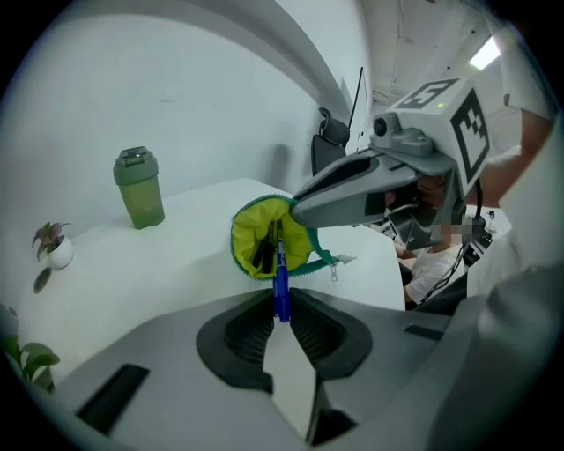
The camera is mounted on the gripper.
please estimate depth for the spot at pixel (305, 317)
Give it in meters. 0.080 meters
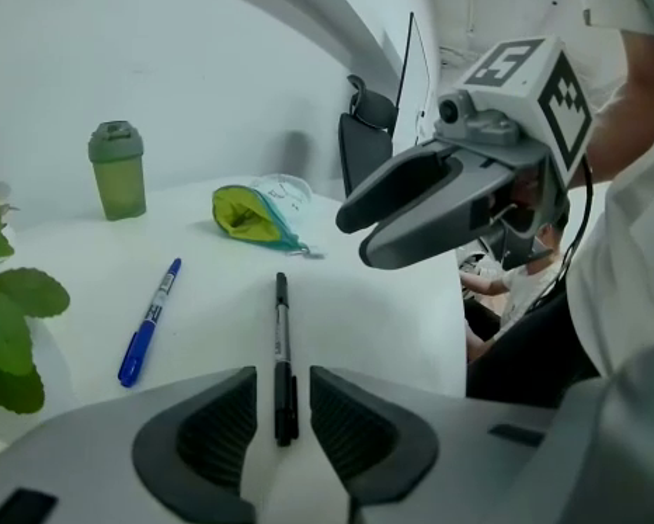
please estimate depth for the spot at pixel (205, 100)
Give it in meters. 0.441 meters
